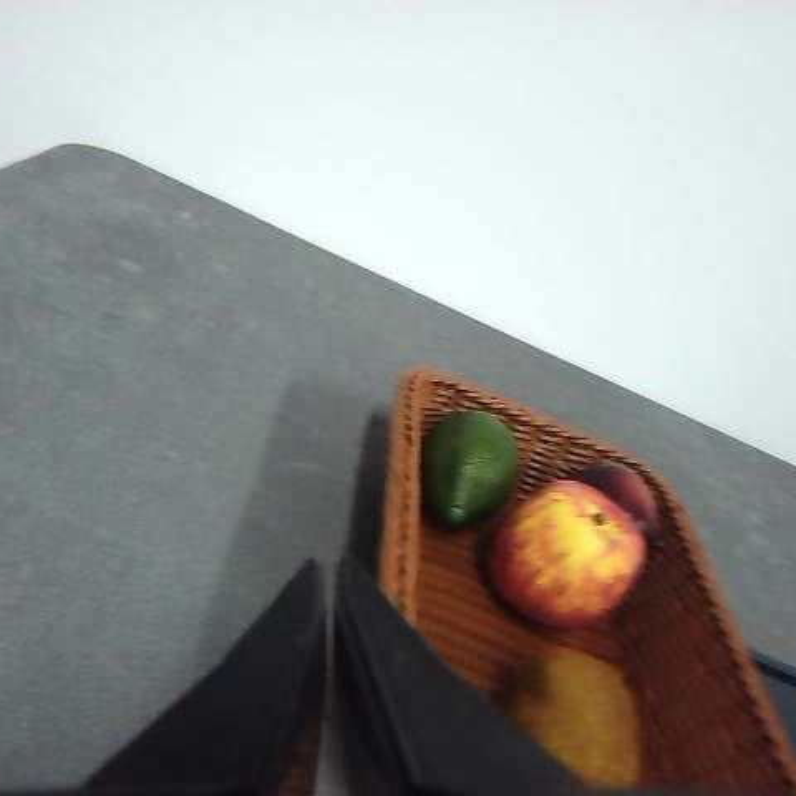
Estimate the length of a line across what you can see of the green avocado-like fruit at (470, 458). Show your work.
True size ≈ 6.7 cm
Opposite edges: (470, 410), (470, 523)
Size in pixels = 523 - 410 = 113 px
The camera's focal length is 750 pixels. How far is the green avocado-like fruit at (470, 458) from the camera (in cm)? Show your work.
Distance from the camera = focal length · true size / size in pixels = 750 · 6.7 / 113 = 44.5 cm
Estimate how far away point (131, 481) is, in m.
0.38
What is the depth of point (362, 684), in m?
0.09
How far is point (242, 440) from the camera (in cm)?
44.3
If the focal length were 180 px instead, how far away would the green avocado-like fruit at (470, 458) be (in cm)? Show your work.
Distance from the camera = focal length · true size / size in pixels = 180 · 6.7 / 113 = 10.7 cm
